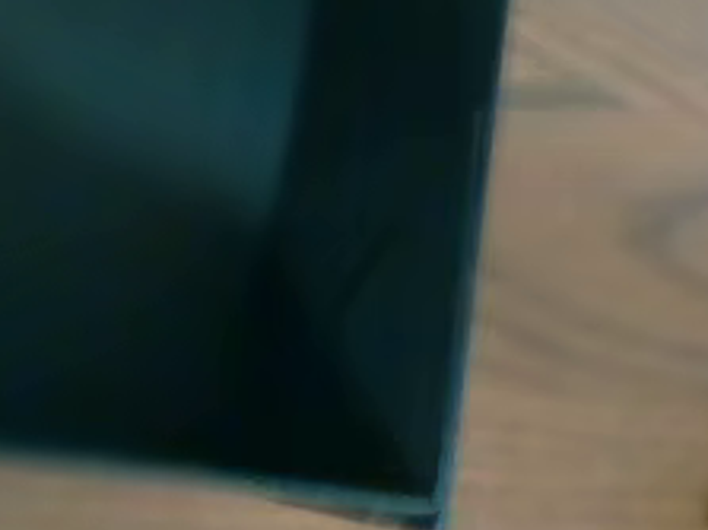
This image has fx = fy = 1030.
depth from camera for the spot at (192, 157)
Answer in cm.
The spot at (192, 157) sits about 24.6 centimetres away.
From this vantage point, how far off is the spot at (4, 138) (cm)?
About 22.2 centimetres from the camera.
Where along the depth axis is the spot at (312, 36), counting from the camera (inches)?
The camera is 10.4 inches from the spot at (312, 36).
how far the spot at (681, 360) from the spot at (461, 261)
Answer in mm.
Around 190 millimetres.
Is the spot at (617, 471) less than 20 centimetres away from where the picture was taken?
nope
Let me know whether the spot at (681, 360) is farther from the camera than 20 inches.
nope
